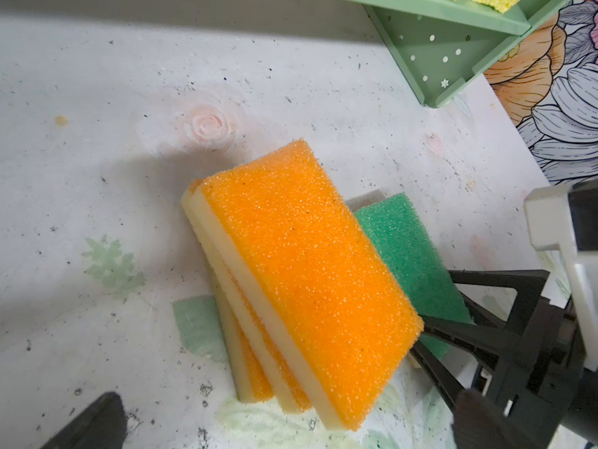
Operator: Would turning the camera left swing it toward or away from the green sponge at pixel (389, 221)?
Robot: Away from
Operator: Does the right side of the frame lie nearer to the green sponge at pixel (389, 221) than the left side does?
Robot: Yes
